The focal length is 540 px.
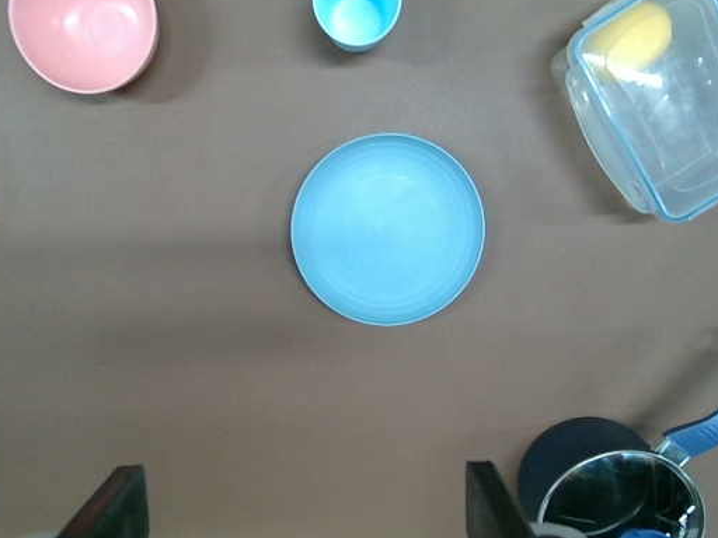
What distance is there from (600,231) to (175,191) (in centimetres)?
45.4

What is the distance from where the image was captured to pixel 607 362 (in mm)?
611

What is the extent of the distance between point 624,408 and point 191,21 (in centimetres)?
62.8

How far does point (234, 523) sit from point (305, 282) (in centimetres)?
31.1

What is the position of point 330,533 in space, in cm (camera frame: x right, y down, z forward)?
(-3.5, 31.6, 64.2)

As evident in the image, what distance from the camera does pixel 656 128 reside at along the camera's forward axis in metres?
0.514

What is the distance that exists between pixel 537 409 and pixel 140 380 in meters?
0.451

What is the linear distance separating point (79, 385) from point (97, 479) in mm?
118

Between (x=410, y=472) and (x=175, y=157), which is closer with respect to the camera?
(x=175, y=157)

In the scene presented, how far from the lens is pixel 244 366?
60.3 cm

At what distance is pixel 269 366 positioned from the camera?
604 mm

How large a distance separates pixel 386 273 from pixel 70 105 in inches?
14.66

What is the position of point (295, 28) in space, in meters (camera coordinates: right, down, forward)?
(-0.064, -0.241, 0.542)

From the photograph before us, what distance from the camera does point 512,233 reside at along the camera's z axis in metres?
0.584

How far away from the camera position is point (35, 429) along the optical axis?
0.612 metres

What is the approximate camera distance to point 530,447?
2.045 ft

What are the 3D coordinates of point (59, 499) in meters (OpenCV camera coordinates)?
(-0.356, 0.274, 0.628)

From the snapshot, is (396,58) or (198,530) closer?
(396,58)

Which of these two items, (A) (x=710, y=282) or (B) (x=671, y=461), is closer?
(B) (x=671, y=461)

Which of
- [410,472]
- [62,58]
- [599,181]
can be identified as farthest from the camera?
[410,472]

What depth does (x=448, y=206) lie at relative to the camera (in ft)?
1.888

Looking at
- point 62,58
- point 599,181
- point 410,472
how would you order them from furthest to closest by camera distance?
1. point 410,472
2. point 599,181
3. point 62,58

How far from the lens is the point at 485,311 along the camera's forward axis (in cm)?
59.9
